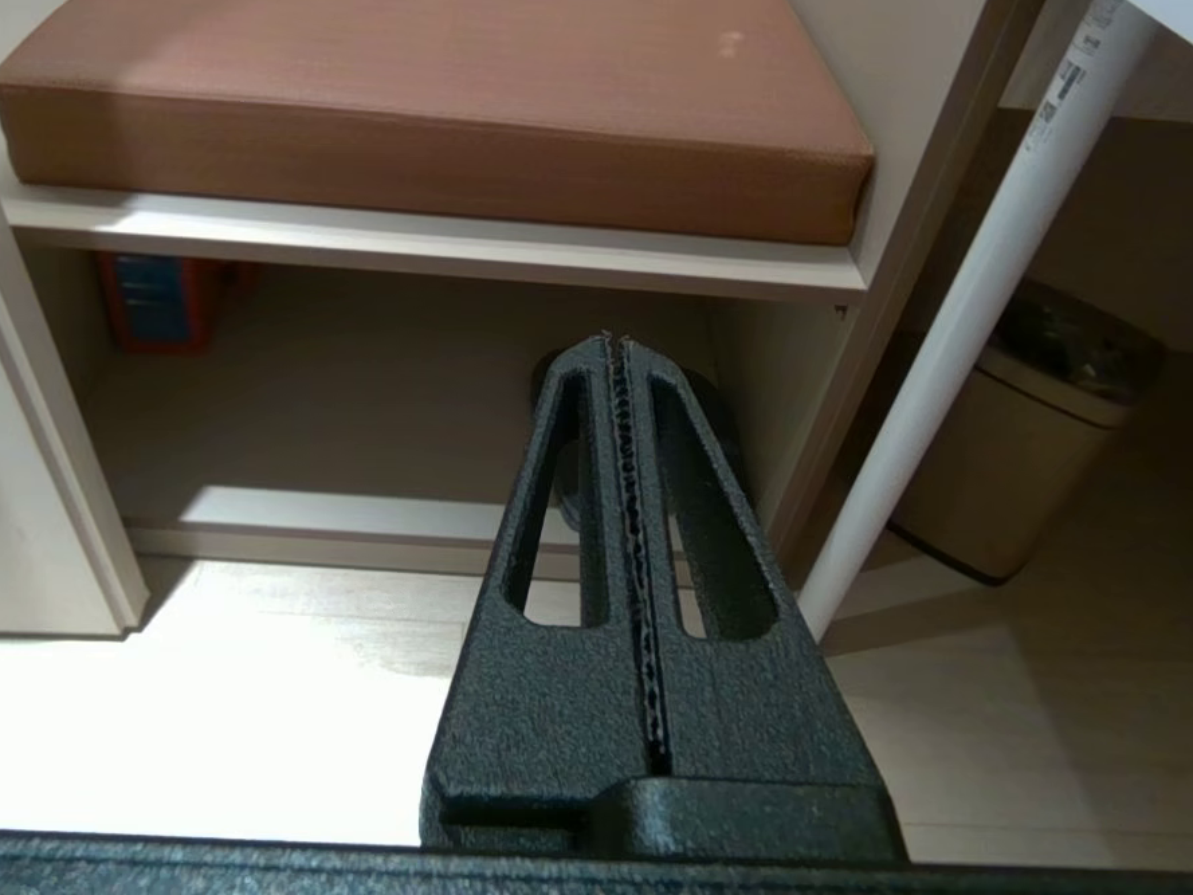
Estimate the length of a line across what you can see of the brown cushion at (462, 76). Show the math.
Actual size ≈ 65.7 cm
Endpoints: (24, 42), (848, 106)
Size in pixels = √((848 - 24)² + (106 - 42)²) = 826 px
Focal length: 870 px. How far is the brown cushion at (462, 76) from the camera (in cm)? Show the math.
Distance from the camera = focal length · actual size / size in pixels = 870 · 65.7 / 826 = 69.2 cm
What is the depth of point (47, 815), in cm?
74.5
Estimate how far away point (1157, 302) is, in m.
1.347
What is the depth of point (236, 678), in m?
0.857
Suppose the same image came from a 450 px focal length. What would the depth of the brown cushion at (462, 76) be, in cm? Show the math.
Distance from the camera = focal length · actual size / size in pixels = 450 · 65.7 / 826 = 35.8 cm
